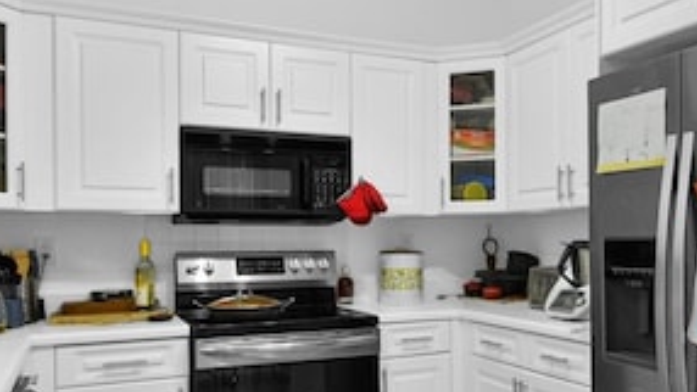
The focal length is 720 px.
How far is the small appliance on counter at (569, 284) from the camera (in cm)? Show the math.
Edges: (571, 241), (570, 319)
Actual span: about 32.9 cm
Apparent span = sqrt((571 - 570)^2 + (319 - 241)^2) = 78 px
Distance from the camera = focal length * actual span / apparent span = 720 * 32.9 / 78 = 303.7 cm
